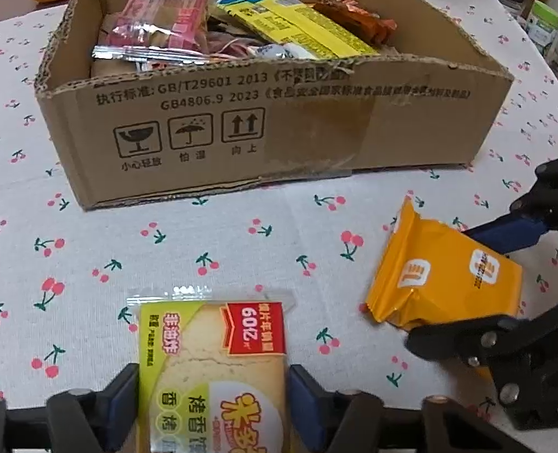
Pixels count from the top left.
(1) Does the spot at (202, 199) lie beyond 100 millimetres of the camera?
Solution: Yep
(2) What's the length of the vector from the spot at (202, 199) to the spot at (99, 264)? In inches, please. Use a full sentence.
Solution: The direct distance between the spot at (202, 199) and the spot at (99, 264) works out to 2.6 inches.
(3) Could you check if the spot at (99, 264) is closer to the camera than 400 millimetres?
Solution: Yep
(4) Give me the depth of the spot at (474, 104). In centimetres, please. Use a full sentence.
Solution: From where the picture was taken, the spot at (474, 104) is about 21.3 centimetres away.
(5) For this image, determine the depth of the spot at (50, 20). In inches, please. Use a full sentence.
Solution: The distance from the camera to the spot at (50, 20) is 13.8 inches.
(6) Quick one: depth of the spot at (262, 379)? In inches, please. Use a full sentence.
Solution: The spot at (262, 379) lies at roughly 5.5 inches from the camera.
